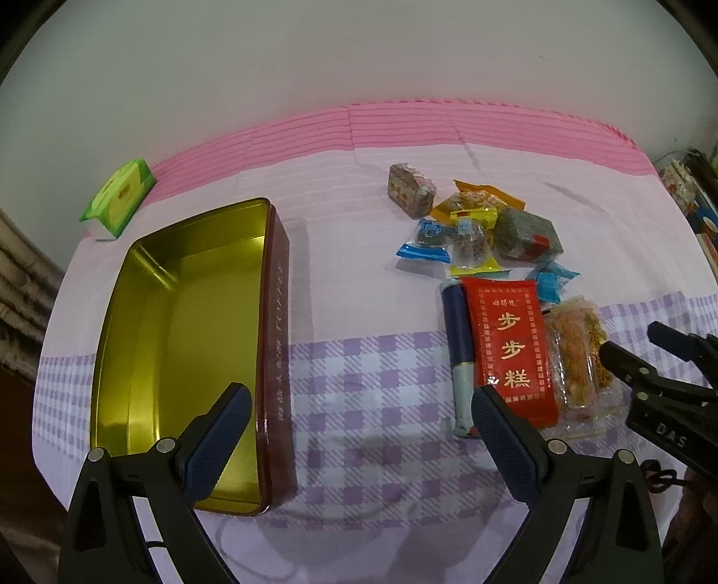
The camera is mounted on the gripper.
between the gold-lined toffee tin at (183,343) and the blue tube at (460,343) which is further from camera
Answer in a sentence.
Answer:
Looking at the gold-lined toffee tin at (183,343) and the blue tube at (460,343), the one further back is the gold-lined toffee tin.
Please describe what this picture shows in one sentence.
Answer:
The picture shows a cloth-covered table holding an empty open container with a shiny gold interior, an assortment of packaged snacks and a green packet, with black gripper jaws visible in the foreground.
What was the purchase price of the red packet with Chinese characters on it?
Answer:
The purchase price of the red packet cannot be determined from the photo.
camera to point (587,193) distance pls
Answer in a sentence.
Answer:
The distance between the lens and point (587,193) is 270 millimetres.
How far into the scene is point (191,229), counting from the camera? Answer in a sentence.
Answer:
The camera is separated from point (191,229) by 234 millimetres.
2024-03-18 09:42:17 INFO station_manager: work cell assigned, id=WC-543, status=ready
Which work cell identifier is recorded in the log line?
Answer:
The recorded work cell identifier is WC-543.
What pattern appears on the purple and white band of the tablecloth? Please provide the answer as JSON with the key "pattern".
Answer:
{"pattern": "checked"}
